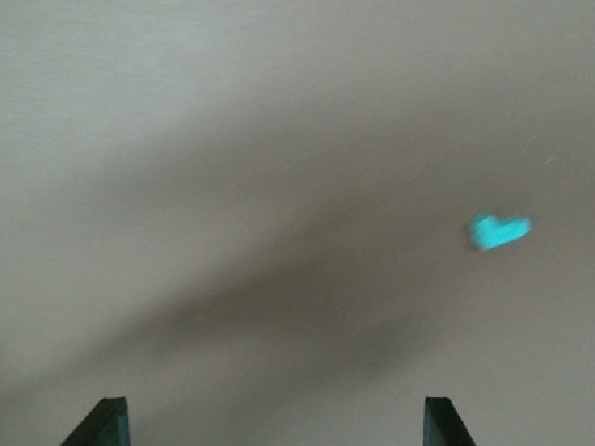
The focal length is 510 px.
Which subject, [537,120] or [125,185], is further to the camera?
[537,120]

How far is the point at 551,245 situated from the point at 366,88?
0.431 ft

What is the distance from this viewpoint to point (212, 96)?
221 millimetres

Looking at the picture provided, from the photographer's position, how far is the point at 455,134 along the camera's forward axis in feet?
0.795

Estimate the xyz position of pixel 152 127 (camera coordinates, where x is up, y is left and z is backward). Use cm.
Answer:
(4.1, 6.3, -22.1)

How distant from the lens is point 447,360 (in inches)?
10.67

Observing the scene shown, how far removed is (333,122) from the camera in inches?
9.14

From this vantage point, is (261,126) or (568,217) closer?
(261,126)

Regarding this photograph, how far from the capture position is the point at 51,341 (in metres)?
0.235

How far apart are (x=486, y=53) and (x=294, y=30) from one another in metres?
0.092

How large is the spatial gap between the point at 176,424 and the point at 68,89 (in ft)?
0.542

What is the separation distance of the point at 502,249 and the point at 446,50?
105 mm

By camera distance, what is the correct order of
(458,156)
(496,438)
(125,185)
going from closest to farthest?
(125,185), (458,156), (496,438)

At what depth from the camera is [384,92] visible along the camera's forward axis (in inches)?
9.16

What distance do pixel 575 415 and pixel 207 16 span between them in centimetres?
29.5

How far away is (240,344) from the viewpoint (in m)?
0.250

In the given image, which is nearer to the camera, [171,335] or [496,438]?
[171,335]

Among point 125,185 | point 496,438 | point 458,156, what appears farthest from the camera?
point 496,438

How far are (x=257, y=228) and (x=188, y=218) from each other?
0.105 feet

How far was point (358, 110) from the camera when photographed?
233 millimetres

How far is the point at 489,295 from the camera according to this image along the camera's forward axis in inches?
10.48

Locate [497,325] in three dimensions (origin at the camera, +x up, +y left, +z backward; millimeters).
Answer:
(-55, -108, -271)

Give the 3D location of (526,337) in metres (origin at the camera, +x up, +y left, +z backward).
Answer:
(-0.063, -0.126, -0.276)
